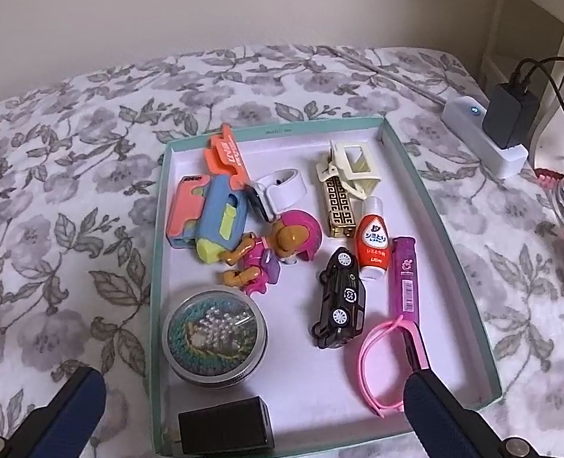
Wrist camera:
So how much further back is the white smartwatch located at (281, 192) than the black charger block located at (225, 426), then in cm?
Around 10.0cm.
Find the depth of the purple stick located at (405, 279). In cm, please.
Around 26.2cm.
If I'm looking through this camera, how far away is the gold patterned bar located at (340, 206) in cm?
Around 30.2cm.
In the actual world, the gold patterned bar located at (340, 206) is how far from the red label located at (374, 247) in cm?
Around 5.0cm.
Compare the depth of the black toy car located at (339, 300) and the black plug located at (488, 124). Which is farther?
The black plug.
